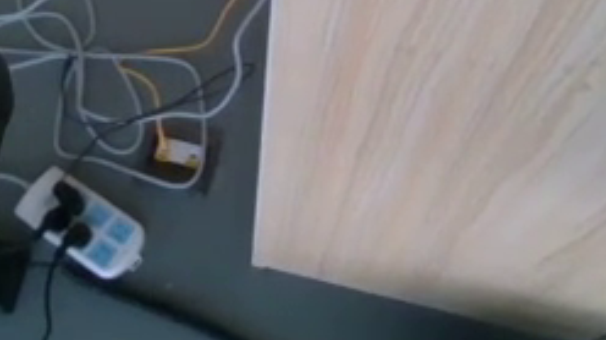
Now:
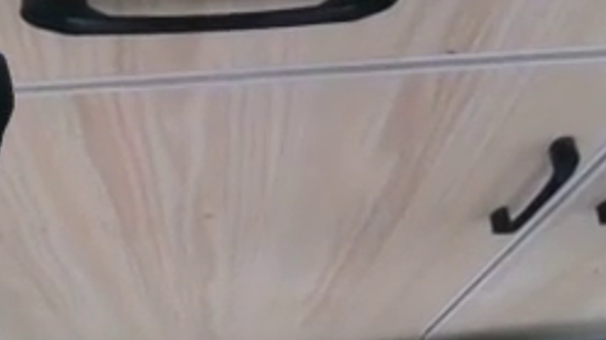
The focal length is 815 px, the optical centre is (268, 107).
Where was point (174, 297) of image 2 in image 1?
[469, 180]
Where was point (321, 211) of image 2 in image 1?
out of view
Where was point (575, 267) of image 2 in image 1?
out of view
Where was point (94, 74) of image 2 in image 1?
out of view
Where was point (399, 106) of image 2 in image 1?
out of view
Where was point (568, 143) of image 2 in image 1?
out of view
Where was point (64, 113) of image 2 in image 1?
out of view
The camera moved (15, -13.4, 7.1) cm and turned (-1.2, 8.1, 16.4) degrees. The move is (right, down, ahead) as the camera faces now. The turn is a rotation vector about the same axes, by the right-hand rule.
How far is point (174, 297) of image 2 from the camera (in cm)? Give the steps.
In image 1: (469, 180)
Lens distortion: small
Without the rotation = (469, 180) rotated by (1.2, -8.1, -16.4) degrees = (361, 119)
Parallax in x = 361 - 174 = 187 px
Pixels from centre = 361 - 268 = 93 px
Depth = (focal length × move right - pixels from centre × move ahead) / parallax = (815 × 15 - 93 × 7.1) / 187 = (12225 - 660.3) / 187 = 11564.7 / 187 = 61.8 cm
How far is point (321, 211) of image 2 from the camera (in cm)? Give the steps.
In image 1: out of view, so can't triangulate
Depth by eye ≈ 48.9 cm
